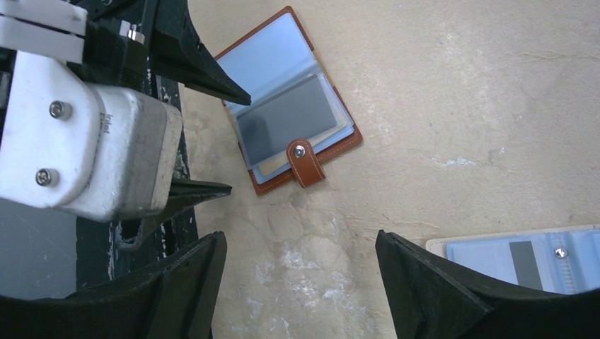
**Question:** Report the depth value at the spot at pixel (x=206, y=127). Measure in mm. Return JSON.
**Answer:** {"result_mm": 313}

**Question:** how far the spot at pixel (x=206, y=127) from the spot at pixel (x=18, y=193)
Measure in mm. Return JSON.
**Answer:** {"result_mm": 229}

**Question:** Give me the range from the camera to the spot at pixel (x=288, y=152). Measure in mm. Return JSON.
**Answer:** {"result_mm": 246}

